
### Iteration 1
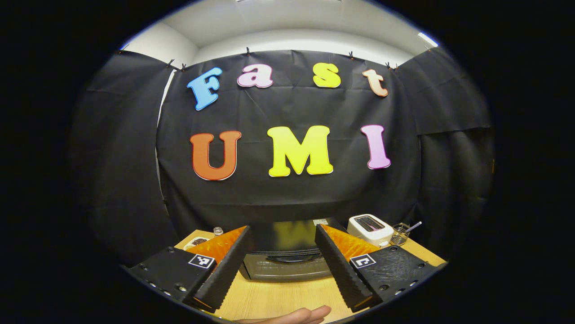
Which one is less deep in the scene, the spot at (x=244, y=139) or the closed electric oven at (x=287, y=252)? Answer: The closed electric oven at (x=287, y=252).
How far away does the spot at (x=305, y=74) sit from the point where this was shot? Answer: 73.7 cm.
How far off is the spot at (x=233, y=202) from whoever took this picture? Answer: 67.6 cm.

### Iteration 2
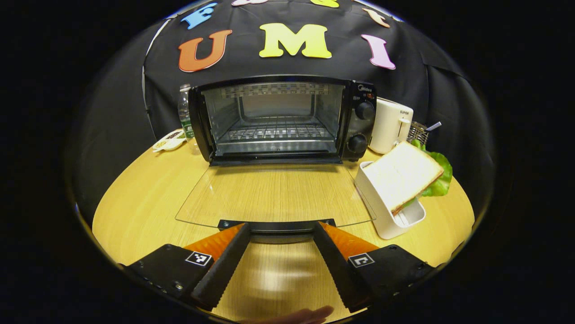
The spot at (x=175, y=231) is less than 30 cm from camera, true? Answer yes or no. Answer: Yes.
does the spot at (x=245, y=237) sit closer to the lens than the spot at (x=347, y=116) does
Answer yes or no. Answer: Yes.
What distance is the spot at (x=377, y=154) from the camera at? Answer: 31.8 cm.

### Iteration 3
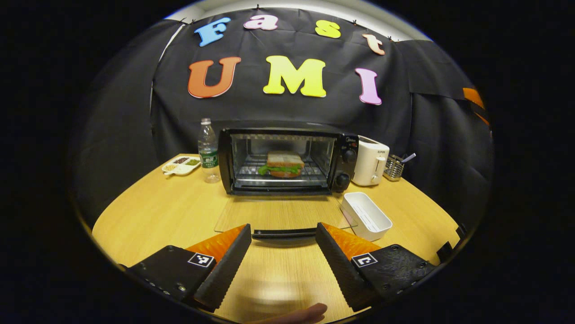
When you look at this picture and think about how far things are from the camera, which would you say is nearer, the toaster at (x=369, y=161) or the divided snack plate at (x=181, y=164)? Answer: The toaster.
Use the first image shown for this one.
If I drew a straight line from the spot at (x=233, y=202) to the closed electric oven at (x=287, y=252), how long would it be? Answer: 47.6 cm.
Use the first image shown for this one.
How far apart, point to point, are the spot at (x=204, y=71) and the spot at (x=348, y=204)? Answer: 132.5 cm.
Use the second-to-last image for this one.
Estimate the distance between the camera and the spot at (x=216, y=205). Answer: 20.7 cm.
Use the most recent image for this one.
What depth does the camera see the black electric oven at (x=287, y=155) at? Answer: 41.1 cm.
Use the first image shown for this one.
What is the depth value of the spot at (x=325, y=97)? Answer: 74.5 cm.
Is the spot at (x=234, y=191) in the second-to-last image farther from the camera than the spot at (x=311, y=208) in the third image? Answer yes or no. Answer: No.
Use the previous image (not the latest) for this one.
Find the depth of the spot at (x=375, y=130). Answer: 28.8 cm.
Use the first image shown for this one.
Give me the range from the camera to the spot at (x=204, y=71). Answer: 67.6 cm.
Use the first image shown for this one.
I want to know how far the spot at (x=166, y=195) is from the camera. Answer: 61.9 cm.
